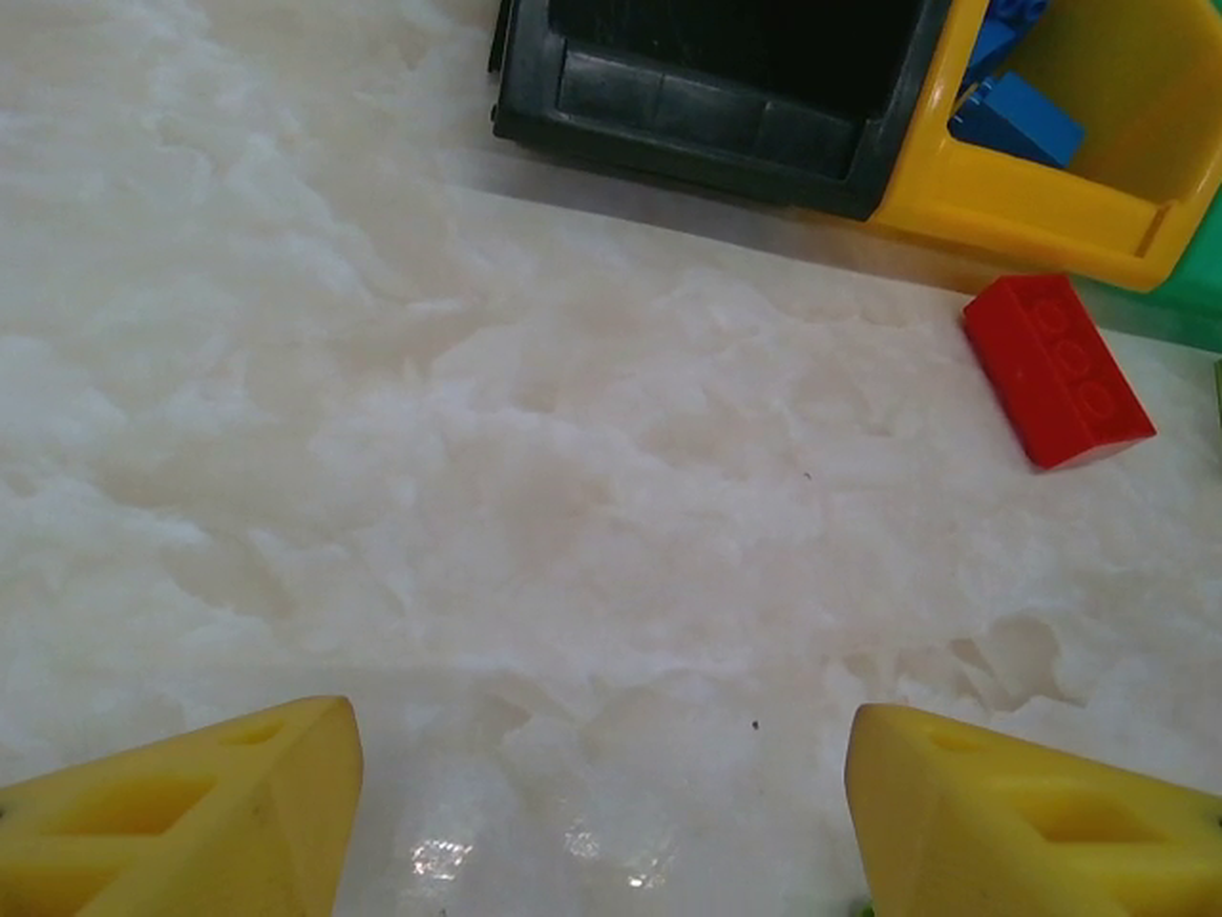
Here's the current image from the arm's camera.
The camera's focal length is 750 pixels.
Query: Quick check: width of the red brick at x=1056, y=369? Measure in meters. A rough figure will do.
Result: Approx. 0.04 m
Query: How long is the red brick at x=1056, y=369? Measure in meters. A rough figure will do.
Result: Approx. 0.07 m
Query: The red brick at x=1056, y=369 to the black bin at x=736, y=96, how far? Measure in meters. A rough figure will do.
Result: Approx. 0.13 m
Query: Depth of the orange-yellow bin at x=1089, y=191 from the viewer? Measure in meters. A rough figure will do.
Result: Approx. 0.25 m
